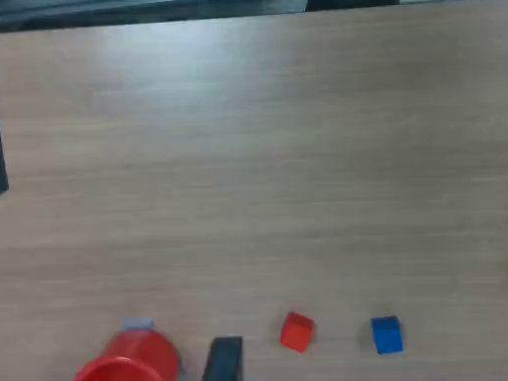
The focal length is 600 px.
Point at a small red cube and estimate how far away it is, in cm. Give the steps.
Location: (297, 331)
Edge pixels: (291, 348), (303, 316)
Span in the image = sqrt((303 - 291)**2 + (348 - 316)**2) = 34 px
Actual span ~ 3.3 cm
Distance from the camera = focal length * actual span / span in the image = 600 * 3.3 / 34 = 58.2 cm
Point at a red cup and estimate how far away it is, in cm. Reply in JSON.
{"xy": [139, 355], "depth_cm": 55.6}
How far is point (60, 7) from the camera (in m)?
1.179
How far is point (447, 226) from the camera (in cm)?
59.5
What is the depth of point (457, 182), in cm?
58.7
